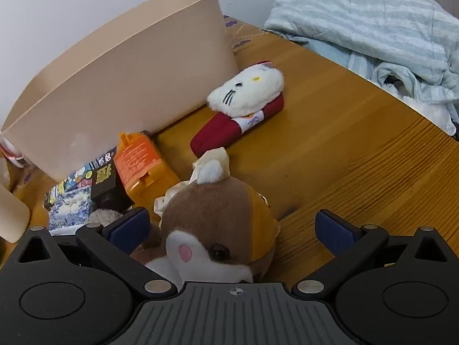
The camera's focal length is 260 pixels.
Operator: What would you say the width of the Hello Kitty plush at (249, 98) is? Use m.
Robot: 0.047
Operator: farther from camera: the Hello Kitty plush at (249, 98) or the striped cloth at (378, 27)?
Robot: striped cloth
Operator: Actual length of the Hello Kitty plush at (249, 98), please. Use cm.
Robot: 9.6
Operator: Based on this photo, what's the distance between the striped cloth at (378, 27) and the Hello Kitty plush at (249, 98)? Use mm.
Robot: 246
